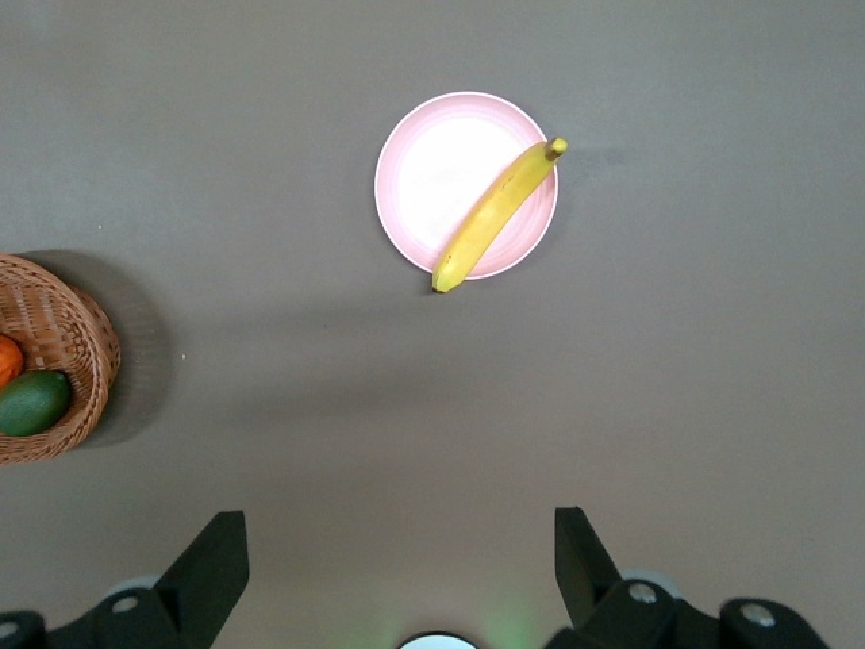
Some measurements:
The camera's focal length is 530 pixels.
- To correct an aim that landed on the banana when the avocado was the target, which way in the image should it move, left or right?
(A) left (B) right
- (A) left
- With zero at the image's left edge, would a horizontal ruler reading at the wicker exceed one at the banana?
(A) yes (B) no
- (B) no
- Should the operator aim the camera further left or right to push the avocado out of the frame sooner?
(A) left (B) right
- (B) right
